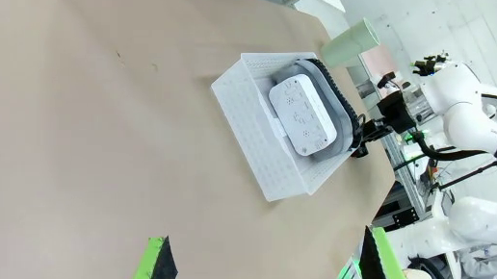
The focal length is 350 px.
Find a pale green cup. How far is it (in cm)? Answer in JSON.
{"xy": [352, 43], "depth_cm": 91.5}
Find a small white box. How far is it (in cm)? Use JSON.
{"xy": [303, 115], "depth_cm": 59.2}
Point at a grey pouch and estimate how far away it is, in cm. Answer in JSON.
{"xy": [336, 142], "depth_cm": 62.3}
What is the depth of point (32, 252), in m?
0.24
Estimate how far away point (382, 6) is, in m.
2.62
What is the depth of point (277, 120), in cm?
61.4
